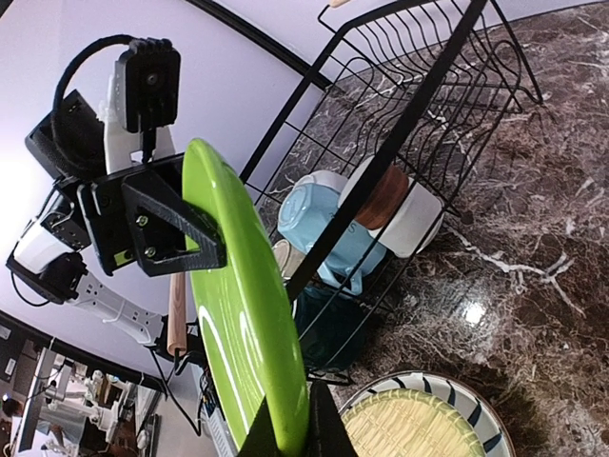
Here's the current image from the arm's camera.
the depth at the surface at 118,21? 644 mm.
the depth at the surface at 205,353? 637 mm.
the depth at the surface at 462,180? 304 mm.
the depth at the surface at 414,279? 335 mm.
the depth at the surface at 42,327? 676 mm.
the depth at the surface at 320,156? 688 mm.
